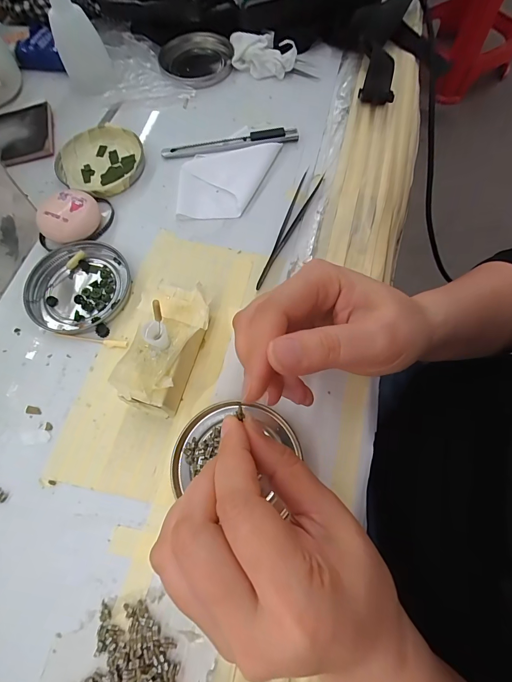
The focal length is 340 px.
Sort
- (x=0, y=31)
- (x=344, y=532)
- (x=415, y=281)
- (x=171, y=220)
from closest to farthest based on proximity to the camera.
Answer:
1. (x=344, y=532)
2. (x=171, y=220)
3. (x=0, y=31)
4. (x=415, y=281)

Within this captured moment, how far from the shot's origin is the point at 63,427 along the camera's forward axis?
0.755 ft

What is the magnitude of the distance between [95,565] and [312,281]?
207 millimetres

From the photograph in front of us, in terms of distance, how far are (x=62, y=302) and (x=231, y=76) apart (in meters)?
0.293

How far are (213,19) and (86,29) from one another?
12.6 cm

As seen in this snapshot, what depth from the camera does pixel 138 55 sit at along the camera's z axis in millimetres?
362

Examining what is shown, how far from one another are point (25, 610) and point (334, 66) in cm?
52.2

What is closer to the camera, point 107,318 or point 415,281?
point 107,318

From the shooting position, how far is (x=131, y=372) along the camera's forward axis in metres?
0.205

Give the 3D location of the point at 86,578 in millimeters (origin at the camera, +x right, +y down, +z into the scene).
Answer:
(-100, 140, 199)

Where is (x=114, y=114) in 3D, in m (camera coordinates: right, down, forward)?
(-0.145, -0.232, 0.348)

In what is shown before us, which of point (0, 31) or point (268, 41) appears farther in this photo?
point (0, 31)

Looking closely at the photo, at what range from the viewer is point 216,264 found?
27.3 centimetres

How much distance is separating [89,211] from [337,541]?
11.19 inches

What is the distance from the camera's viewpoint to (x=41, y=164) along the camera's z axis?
316 mm

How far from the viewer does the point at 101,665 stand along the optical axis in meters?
0.182

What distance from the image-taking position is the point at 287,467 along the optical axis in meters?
0.153

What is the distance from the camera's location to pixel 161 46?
14.53 inches

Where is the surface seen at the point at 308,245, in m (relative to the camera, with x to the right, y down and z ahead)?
(0.043, -0.078, 0.277)

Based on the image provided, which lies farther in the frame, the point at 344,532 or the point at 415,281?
the point at 415,281

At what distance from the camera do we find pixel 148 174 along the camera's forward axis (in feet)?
1.020

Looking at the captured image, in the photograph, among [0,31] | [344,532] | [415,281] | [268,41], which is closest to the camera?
[344,532]

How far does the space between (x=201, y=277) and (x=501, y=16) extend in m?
1.934
